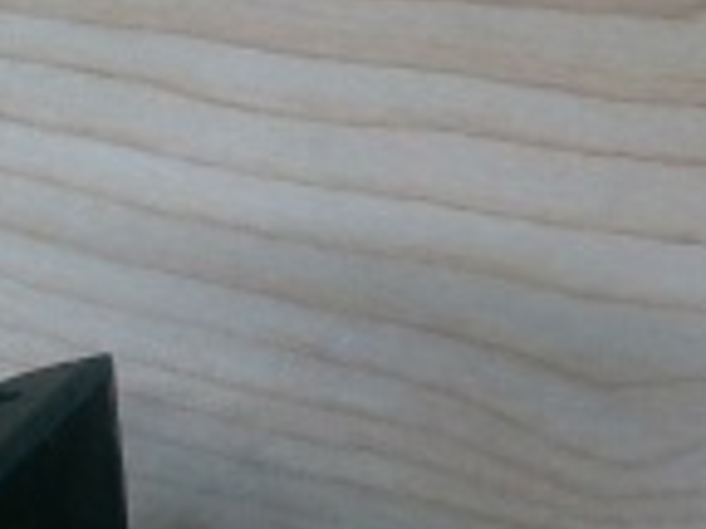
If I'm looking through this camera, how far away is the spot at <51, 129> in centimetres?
13.3 centimeters
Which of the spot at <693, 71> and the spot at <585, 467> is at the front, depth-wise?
the spot at <585, 467>
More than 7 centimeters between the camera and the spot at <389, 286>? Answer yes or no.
yes
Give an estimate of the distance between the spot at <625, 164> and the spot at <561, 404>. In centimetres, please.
3.2 centimeters
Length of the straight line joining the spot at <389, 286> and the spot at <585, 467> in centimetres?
2.9 centimeters
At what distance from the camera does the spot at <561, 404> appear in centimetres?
10.7 centimeters
